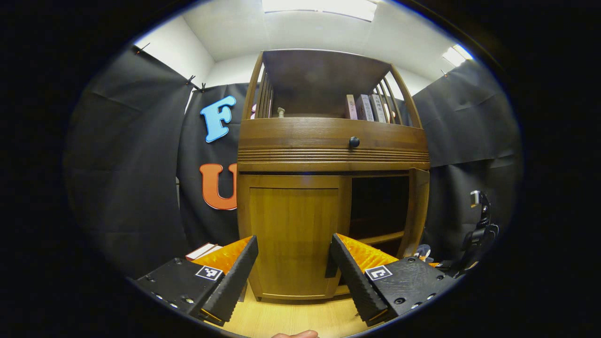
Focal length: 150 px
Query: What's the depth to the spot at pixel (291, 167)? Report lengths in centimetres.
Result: approx. 31.9 cm
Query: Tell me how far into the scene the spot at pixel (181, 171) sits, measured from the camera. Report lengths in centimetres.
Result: approx. 67.6 cm
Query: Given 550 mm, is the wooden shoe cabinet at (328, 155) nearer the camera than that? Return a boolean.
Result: true
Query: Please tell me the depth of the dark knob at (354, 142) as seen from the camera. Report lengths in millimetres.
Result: approx. 317 mm
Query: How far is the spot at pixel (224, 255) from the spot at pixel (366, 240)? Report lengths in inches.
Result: approx. 15.2 in
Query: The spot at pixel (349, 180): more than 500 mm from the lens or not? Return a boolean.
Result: false
